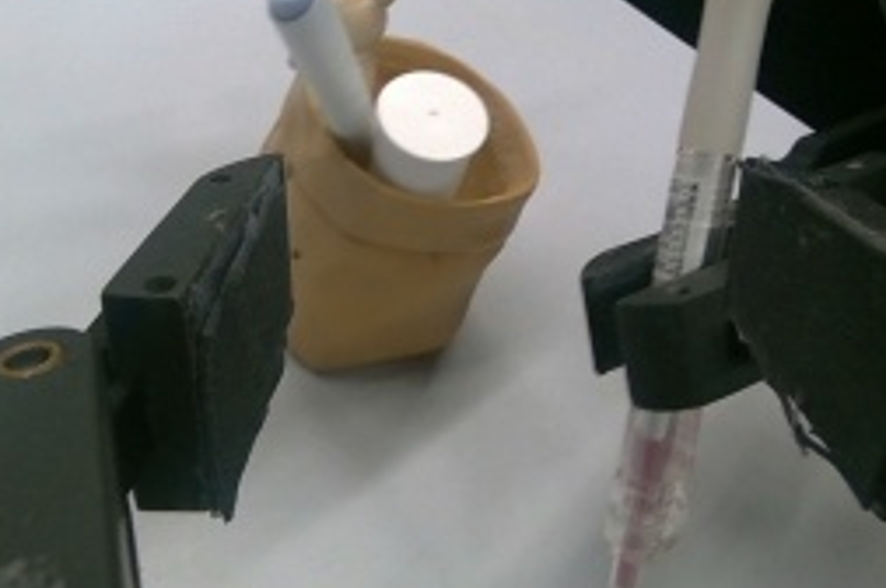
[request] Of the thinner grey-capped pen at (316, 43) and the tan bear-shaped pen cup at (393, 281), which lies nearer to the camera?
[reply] thinner grey-capped pen
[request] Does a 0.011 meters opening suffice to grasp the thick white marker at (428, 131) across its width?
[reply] no
